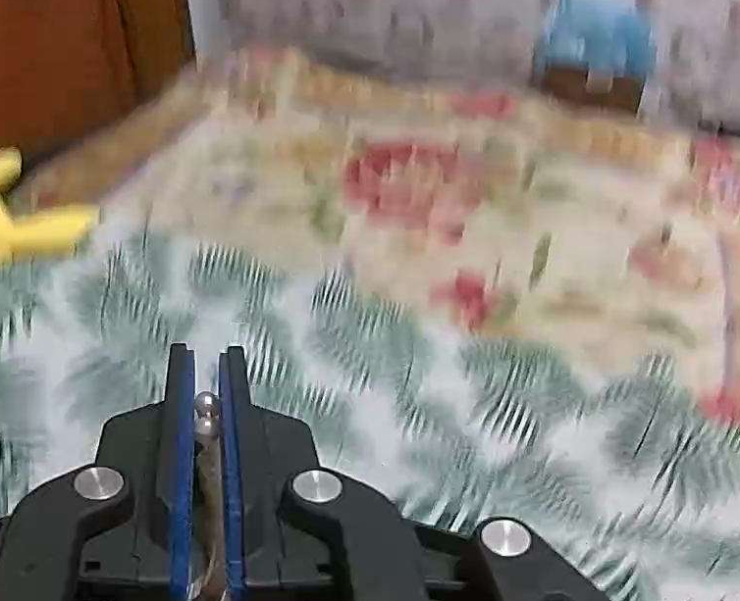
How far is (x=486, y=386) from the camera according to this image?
0.69m

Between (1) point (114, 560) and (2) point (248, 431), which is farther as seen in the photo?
(2) point (248, 431)

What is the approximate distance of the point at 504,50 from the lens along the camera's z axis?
183.2 cm

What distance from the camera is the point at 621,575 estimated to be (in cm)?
38.9

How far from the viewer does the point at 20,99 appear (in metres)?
0.96

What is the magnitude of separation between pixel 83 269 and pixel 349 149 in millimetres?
653

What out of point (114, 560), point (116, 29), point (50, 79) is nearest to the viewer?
point (114, 560)

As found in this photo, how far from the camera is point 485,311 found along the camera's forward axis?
0.81 m

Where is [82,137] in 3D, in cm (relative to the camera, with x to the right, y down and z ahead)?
(-57.9, -33.0, 110.0)

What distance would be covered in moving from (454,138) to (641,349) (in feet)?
1.91

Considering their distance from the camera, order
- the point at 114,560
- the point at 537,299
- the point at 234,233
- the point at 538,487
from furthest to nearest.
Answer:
the point at 234,233 > the point at 537,299 > the point at 538,487 > the point at 114,560

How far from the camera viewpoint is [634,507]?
0.45 metres

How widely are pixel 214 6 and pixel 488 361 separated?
1973 mm

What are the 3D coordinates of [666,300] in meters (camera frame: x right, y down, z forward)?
(0.448, 0.014, 0.826)

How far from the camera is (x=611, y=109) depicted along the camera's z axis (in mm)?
1547

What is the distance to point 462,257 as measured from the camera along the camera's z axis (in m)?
0.90

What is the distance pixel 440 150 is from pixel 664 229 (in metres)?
0.45

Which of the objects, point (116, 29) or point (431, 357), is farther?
point (116, 29)

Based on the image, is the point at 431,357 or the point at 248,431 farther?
the point at 431,357

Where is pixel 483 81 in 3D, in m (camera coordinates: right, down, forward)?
(0.410, -0.711, 1.929)

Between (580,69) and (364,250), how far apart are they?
112.6cm

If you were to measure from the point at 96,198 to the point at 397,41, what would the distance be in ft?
4.57

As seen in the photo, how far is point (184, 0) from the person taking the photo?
2.06 metres
